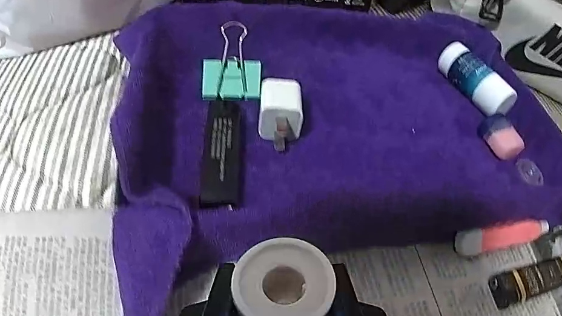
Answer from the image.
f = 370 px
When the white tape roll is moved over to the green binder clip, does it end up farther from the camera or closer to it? farther
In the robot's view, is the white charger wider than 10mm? Yes.
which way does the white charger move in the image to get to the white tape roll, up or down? down
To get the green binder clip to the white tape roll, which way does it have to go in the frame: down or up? down
